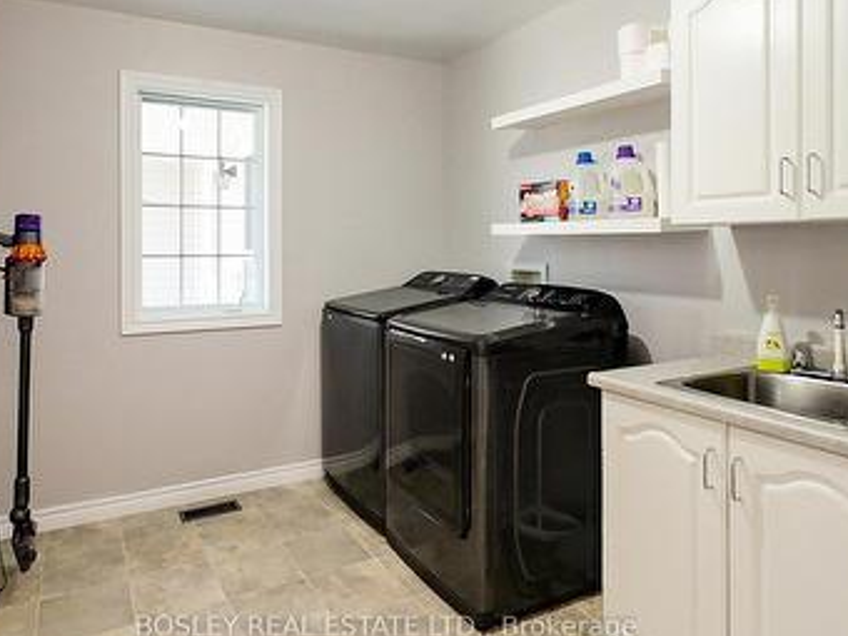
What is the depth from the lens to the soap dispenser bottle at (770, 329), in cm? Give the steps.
Opposite edges: (773, 296), (772, 372)
Physical span across the view ≈ 23.7 cm
Span in pixels = √((773 - 772)² + (372 - 296)²) = 76 px
Focal length ≈ 610 px
Distance from the camera = focal length · physical span / span in pixels = 610 · 23.7 / 76 = 190.2 cm
